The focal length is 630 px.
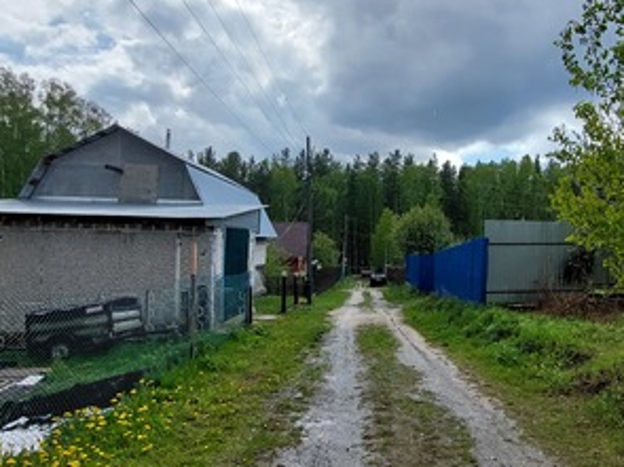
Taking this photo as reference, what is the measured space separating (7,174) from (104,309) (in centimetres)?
4106

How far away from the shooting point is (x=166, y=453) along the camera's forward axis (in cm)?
570

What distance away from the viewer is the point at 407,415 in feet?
22.7

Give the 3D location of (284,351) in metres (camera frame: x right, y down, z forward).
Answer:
(-0.49, 2.31, 12.42)

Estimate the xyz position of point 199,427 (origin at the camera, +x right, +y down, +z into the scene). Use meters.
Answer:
(-1.12, 1.99, 6.64)

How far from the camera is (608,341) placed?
980cm

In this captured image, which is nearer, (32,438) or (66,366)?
(32,438)

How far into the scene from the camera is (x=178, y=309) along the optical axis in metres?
14.6

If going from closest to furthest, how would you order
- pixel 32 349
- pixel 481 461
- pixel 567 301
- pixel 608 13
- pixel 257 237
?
1. pixel 481 461
2. pixel 608 13
3. pixel 32 349
4. pixel 567 301
5. pixel 257 237

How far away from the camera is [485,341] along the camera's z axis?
12.4 metres

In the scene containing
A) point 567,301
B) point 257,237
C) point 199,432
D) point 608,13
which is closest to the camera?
point 199,432

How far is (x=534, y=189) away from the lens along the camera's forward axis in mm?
75854

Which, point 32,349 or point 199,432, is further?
point 32,349

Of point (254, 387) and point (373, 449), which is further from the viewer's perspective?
point (254, 387)

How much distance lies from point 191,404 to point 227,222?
10719 millimetres

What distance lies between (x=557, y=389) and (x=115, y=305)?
8.66 metres

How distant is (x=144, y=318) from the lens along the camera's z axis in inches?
535

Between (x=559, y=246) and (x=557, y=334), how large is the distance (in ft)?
21.8

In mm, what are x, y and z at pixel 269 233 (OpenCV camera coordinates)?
(-2319, 8, 37086)

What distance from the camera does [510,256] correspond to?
16573mm

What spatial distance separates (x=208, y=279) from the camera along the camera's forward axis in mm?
15271

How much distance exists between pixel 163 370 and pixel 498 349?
5.61 meters

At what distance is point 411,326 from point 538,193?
61.7 meters
